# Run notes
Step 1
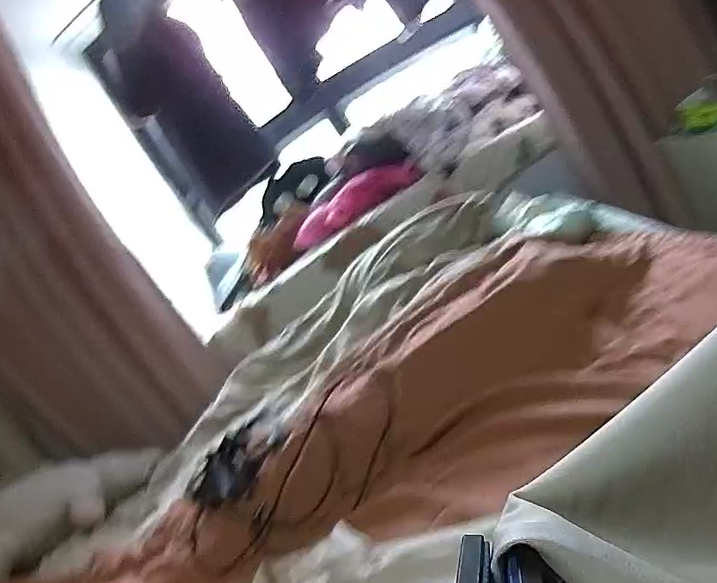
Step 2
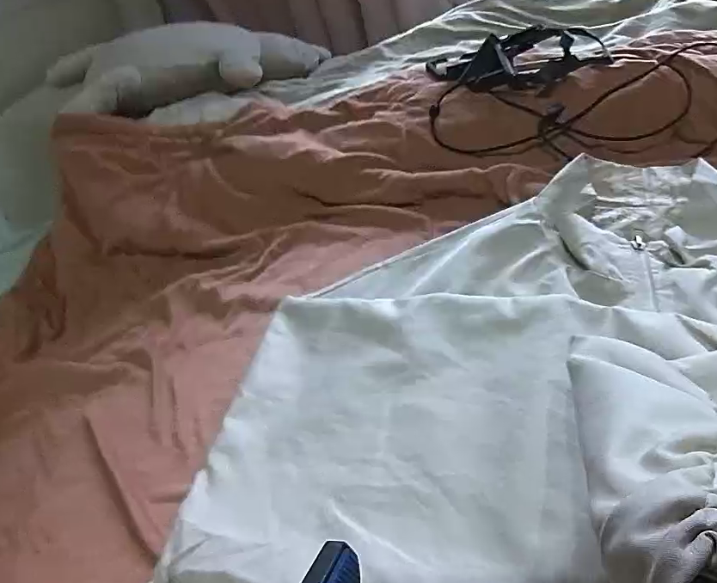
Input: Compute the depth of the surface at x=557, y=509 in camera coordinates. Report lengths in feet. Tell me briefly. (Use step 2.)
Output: I'd estimate 0.8 feet.
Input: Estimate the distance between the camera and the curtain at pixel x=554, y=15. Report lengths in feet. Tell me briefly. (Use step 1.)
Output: It's 4.0 feet away.
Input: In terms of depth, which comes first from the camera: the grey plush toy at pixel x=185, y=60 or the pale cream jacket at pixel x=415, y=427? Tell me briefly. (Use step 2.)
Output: It looks like the pale cream jacket is nearer.
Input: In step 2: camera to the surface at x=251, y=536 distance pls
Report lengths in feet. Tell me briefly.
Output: Its depth is about 1.0 feet.
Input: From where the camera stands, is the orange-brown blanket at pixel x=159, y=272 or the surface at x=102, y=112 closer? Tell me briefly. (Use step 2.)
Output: I'd say the orange-brown blanket at pixel x=159, y=272.
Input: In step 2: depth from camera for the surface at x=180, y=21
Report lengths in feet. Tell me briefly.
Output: The camera is 4.8 feet from the surface at x=180, y=21.
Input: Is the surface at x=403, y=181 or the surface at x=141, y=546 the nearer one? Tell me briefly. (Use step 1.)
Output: The surface at x=141, y=546 is nearer the lens.
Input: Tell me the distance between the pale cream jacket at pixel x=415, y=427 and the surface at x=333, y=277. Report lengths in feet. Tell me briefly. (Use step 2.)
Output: It's about 0.8 feet.
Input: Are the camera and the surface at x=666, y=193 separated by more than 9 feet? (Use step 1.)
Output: Nope.
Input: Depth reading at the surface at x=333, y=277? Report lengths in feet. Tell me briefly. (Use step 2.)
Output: It's 1.8 feet away.
